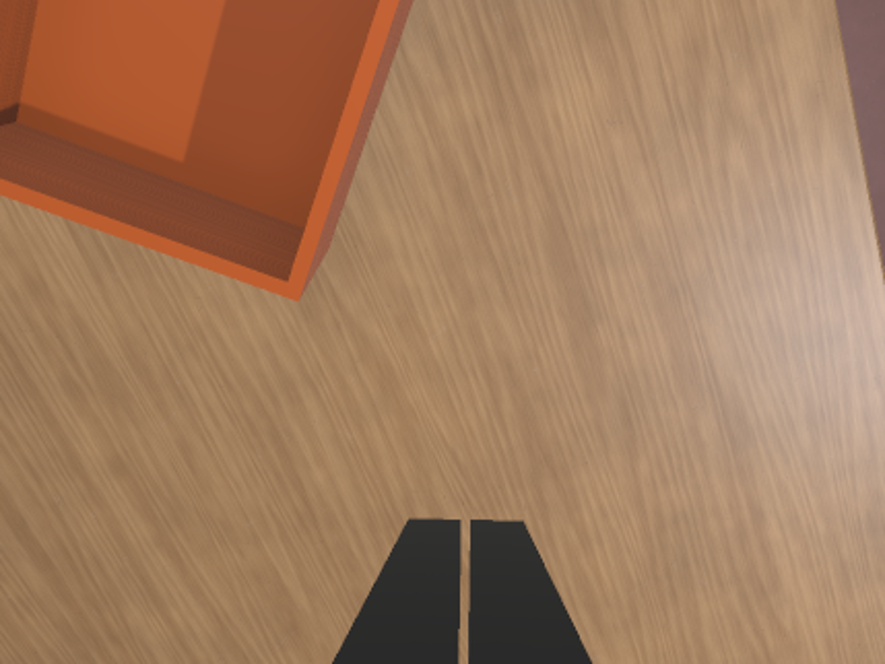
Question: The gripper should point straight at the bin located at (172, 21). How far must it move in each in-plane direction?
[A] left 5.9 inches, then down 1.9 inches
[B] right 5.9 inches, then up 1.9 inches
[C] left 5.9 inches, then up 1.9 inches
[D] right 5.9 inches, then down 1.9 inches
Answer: [C] left 5.9 inches, then up 1.9 inches

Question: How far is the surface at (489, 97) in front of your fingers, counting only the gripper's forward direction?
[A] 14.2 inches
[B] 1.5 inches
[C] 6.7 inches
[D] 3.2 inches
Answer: [A] 14.2 inches

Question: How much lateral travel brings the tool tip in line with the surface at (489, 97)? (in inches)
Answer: right 0.4 inches

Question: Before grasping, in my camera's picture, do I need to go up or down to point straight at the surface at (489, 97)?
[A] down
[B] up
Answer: [B] up

